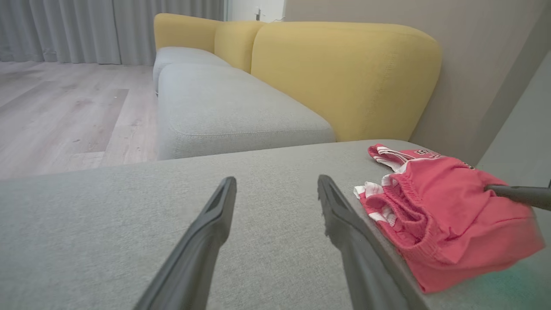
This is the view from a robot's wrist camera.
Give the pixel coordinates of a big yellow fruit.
not in the image
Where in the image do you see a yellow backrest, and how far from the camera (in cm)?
(344, 73), 75.1 cm
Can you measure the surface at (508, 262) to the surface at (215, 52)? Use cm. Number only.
279.4
